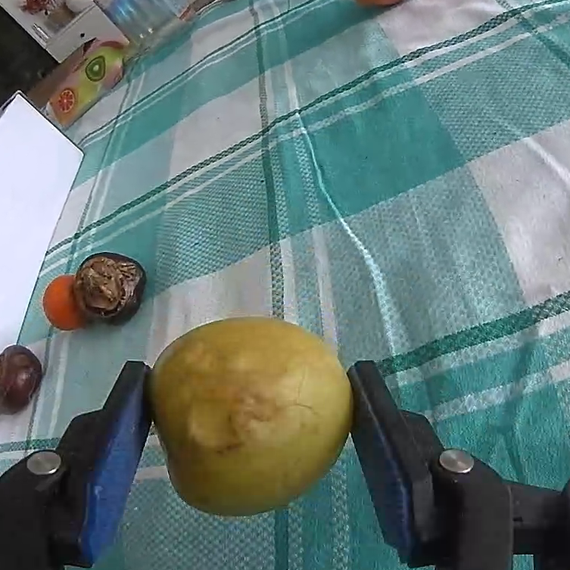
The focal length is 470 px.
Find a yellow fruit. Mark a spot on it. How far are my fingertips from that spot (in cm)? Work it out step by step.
Where the fingertips would meet: pixel (250, 380), depth ≈ 12.9 cm
Yellow fruit: pixel (250, 416), depth ≈ 9.4 cm
Forward = object depth - fingertip depth = 9.4 - 12.9 = -3.5 cm
Right of the fingertips ≈ 0.0 cm
Down from the fingertips ≈ -0.2 cm
Total distance = sqrt(forward^2 + right^2 + down^2) = sqrt((-3.5)^2 + 0.0^2 + (-0.2)^2) = 3.5 cm
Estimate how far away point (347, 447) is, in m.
0.147
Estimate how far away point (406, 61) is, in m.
0.247
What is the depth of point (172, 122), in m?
0.383
